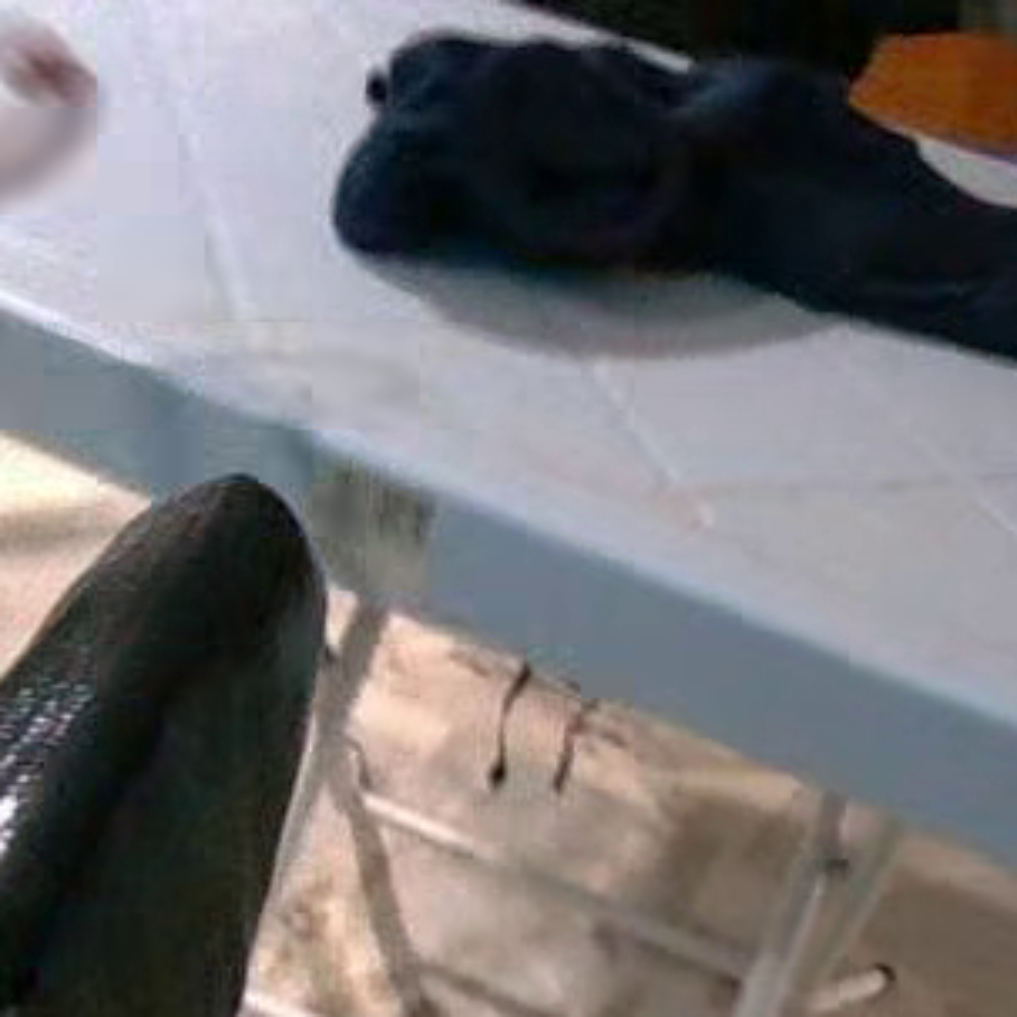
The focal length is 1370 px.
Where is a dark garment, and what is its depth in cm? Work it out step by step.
Pixel: (706, 176)
Opposite edges: (739, 284), (778, 63)
Size in pixels = √((778 − 739)² + (284 − 63)²) = 224 px
True size ≈ 8.2 cm
Distance = focal length × true size / size in pixels = 1370 × 8.2 / 224 = 50.2 cm
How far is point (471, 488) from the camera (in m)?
0.325
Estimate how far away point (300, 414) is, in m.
0.332
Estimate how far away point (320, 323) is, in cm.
38.4
